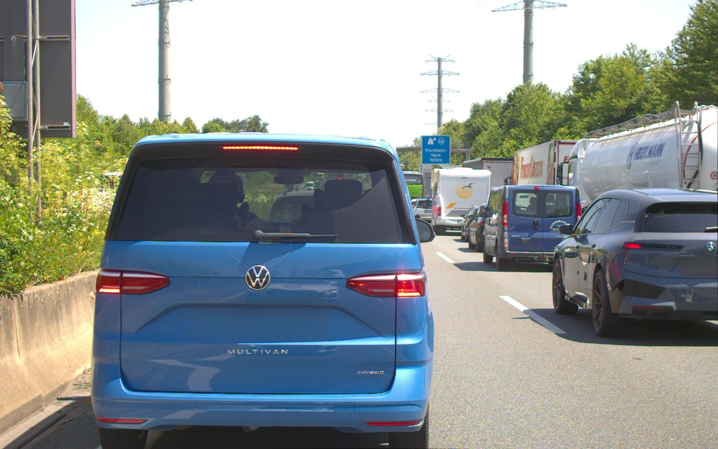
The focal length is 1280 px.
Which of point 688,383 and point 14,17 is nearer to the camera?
point 688,383

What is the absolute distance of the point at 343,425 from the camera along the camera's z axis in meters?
6.58

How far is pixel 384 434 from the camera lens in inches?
262

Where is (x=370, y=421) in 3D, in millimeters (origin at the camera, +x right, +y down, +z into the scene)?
(73, 1028, 6589)

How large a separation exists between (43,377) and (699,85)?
68.5 metres

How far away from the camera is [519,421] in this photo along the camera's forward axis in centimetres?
894

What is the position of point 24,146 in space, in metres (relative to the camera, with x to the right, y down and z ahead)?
(-3.13, -0.69, 12.06)

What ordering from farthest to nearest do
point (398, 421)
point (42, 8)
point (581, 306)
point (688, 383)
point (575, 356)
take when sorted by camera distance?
point (581, 306), point (42, 8), point (575, 356), point (688, 383), point (398, 421)

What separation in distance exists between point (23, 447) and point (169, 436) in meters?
1.87

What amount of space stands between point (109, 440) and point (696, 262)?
25.6 ft

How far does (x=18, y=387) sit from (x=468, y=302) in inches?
440

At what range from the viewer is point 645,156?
3292 cm

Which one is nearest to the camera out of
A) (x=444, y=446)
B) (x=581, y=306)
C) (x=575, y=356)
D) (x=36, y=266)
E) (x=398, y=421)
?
(x=398, y=421)

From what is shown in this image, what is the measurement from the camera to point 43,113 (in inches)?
528

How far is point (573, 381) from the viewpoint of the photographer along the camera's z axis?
10.8 metres

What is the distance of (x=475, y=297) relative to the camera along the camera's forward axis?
20123mm

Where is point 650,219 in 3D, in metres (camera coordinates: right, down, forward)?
(3.21, -0.01, 14.03)

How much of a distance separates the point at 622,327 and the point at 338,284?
26.3 ft

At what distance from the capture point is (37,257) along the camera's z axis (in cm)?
965

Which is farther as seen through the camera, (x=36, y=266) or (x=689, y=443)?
(x=36, y=266)

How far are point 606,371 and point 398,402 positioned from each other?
5393 millimetres

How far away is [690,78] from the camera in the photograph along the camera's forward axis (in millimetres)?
74278

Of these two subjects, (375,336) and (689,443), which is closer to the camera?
(375,336)
